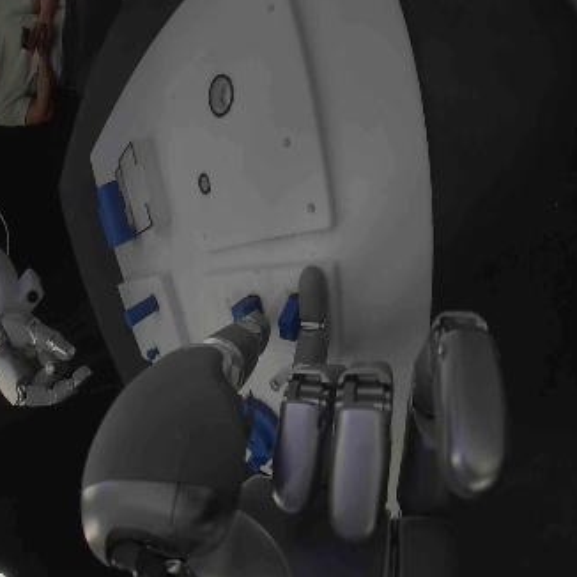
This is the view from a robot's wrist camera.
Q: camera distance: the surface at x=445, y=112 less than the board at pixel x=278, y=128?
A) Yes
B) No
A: A
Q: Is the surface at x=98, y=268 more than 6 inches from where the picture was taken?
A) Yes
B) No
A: A
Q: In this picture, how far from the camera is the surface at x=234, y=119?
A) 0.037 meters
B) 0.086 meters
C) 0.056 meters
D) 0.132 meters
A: D
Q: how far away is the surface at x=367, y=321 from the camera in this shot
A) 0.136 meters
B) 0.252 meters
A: A
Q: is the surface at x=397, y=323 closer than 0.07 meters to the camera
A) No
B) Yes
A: A
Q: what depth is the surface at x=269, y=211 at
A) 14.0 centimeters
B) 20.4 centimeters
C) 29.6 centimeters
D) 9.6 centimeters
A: A
